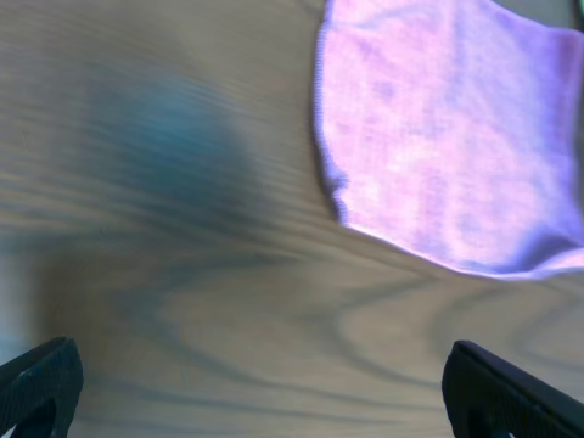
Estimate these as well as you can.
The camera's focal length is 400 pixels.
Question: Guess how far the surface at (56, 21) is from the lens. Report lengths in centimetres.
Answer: 19.3 cm

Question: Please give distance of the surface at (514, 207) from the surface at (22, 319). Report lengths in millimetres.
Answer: 387 mm

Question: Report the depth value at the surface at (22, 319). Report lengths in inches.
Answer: 6.3 in

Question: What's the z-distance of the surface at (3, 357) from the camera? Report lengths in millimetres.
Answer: 154 mm

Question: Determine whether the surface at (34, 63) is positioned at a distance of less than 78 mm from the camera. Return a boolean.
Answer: false

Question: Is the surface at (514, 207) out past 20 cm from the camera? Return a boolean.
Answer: true

